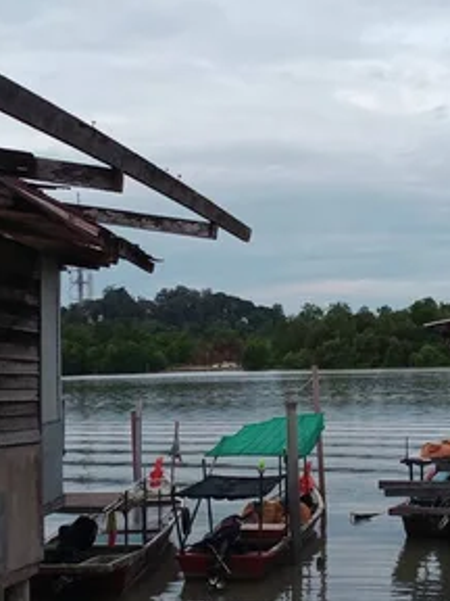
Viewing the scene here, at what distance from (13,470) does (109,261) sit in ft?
6.45

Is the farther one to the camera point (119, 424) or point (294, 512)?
point (119, 424)

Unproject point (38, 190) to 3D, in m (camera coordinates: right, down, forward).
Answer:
(-1.42, -0.83, 8.35)

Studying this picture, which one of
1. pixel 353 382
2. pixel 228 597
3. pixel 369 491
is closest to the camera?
pixel 228 597

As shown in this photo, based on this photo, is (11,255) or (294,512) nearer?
(11,255)

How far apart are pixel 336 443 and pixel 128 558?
2533 cm

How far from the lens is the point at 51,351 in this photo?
49.2 ft

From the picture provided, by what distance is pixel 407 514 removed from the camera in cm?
2173

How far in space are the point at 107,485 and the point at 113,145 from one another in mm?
28269

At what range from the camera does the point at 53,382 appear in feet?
49.5

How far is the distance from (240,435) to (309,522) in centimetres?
228

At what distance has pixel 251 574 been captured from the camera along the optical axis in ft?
60.7

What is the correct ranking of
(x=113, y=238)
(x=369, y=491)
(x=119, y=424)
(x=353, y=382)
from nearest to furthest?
(x=113, y=238), (x=369, y=491), (x=119, y=424), (x=353, y=382)

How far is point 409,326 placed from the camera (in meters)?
72.2

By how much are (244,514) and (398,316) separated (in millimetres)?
56551

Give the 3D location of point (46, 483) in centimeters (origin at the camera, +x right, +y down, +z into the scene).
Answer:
(-242, 249, 1479)

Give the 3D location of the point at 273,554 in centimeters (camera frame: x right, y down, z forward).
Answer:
(87, 451, 1901)

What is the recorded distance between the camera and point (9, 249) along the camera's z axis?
9.08 meters

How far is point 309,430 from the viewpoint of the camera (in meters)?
22.4

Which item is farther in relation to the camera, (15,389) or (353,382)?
(353,382)

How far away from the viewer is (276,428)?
73.1ft

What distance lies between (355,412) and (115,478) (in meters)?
22.4

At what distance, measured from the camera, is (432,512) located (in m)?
21.3
